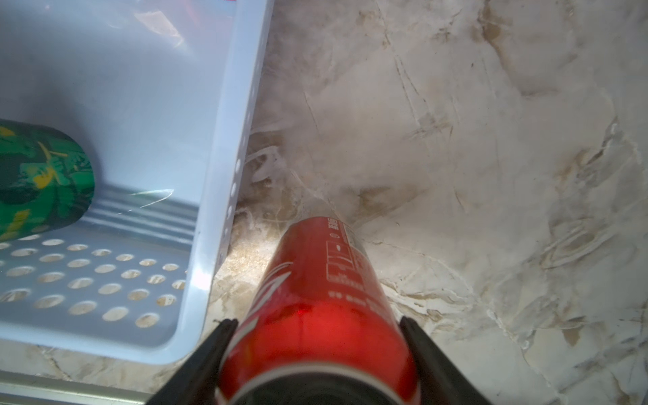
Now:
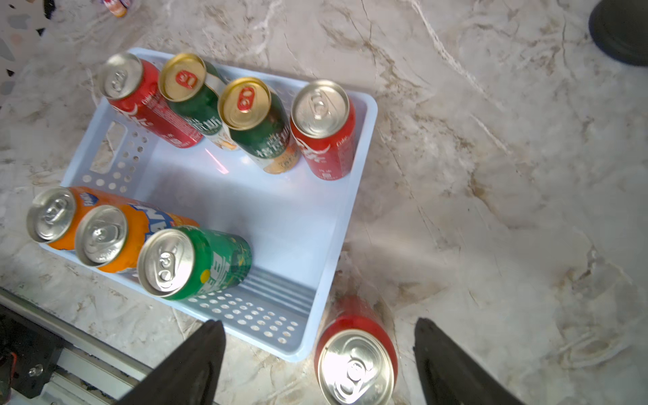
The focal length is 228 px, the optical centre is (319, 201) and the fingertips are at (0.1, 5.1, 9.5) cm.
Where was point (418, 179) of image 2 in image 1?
[400, 6]
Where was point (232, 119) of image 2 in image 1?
out of view
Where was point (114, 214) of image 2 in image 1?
out of view
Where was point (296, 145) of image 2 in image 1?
out of view
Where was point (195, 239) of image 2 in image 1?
out of view
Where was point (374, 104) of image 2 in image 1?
out of view
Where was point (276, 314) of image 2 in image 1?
[161, 261]
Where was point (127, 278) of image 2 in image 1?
out of view
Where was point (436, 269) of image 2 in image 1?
[414, 164]
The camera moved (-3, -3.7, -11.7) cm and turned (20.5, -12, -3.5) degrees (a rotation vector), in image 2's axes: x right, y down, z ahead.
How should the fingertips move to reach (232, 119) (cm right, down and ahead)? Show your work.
Same point in image 1: out of view, so can't triangulate
Depth by eye ≈ 22.1 cm
Right of the camera ≈ -8.5 cm
Down from the camera ≈ -7.4 cm
From the fingertips = (right, down, depth) - fingertips = (-8.5, -7.4, 22.1) - (0.1, 5.1, 9.5) = (-8.6, -12.5, 12.6) cm
Between the fingers? no
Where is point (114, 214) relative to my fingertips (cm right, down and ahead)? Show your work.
Same point in image 1: out of view, so can't triangulate
Depth by eye ≈ 21.8 cm
Right of the camera = (x - centre x) · depth / focal length = (114 - 319) · 21.8 / 228 = -19.6 cm
Down from the camera = (y - centre y) · depth / focal length = (214 - 201) · 21.8 / 228 = 1.2 cm
From the fingertips = (right, down, depth) - fingertips = (-19.6, 1.2, 21.8) - (0.1, 5.1, 9.5) = (-19.7, -3.9, 12.3) cm
Between the fingers? no
